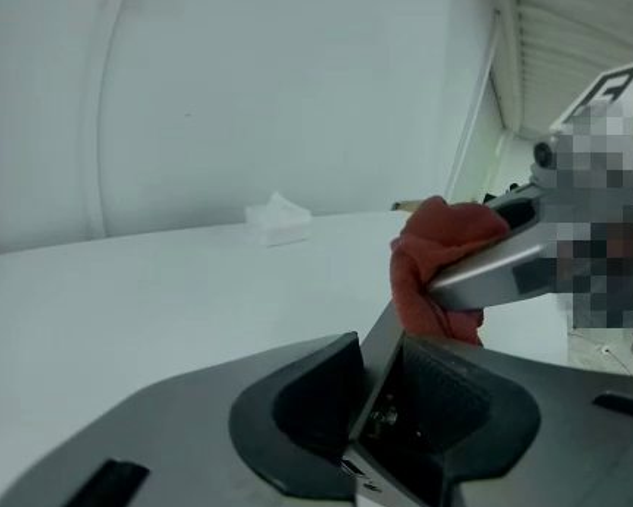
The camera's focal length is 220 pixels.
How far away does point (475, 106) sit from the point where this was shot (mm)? It's about 1221 millimeters away.
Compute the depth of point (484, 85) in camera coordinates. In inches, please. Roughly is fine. Around 44 inches.
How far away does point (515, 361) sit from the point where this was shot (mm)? Approximately 48 millimeters.
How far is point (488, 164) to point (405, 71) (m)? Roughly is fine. Best guess: 4.05 meters.
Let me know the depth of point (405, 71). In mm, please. Depth: 658 millimeters.
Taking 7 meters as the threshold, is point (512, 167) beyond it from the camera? no
